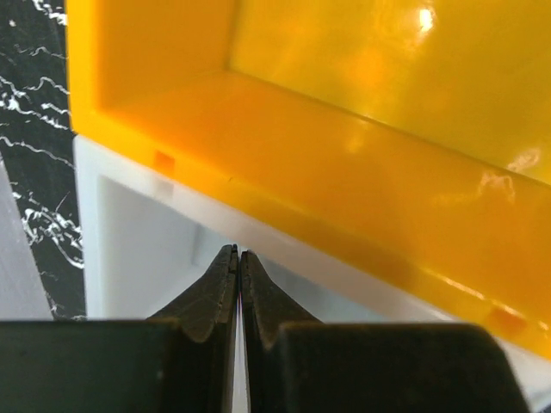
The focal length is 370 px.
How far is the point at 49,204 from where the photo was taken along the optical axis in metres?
0.268

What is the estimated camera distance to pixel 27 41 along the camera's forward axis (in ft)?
0.666

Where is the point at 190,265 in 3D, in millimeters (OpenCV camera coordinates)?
(-51, 36, 221)

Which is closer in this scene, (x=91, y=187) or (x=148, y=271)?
(x=91, y=187)

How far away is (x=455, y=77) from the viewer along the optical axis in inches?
5.18

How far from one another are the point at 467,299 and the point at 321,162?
52mm

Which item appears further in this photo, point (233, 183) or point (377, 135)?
point (377, 135)

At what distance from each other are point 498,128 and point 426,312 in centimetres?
7.9

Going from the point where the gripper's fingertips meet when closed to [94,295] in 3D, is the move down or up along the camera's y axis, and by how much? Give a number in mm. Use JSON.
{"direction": "down", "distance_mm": 20}

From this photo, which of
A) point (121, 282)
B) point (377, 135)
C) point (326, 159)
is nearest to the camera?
point (326, 159)

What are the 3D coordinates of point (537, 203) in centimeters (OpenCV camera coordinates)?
(8.3, -0.1, 12.5)

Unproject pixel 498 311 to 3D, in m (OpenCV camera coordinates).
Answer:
(0.048, 0.023, 0.084)

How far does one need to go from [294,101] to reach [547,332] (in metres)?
0.106

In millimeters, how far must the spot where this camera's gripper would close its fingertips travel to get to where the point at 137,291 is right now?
64

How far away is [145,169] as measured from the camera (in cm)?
10.3

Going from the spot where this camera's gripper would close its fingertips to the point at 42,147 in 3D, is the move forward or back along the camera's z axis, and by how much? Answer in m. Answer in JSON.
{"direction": "forward", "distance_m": 0.093}

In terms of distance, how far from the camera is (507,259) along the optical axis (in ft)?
0.316

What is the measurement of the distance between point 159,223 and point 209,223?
0.072 m

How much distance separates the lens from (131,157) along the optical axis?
0.334 feet

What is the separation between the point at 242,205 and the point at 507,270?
6.6 centimetres

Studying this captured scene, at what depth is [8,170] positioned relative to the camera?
270 mm

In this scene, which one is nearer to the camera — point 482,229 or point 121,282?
point 482,229

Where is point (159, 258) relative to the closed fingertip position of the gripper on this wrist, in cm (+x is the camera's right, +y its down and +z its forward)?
(-4.3, 0.7, 3.3)

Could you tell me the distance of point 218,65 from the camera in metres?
0.149

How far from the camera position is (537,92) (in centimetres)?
12.5

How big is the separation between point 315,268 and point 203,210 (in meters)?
0.034

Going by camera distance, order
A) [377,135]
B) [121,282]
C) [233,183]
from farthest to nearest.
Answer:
[121,282] > [377,135] > [233,183]
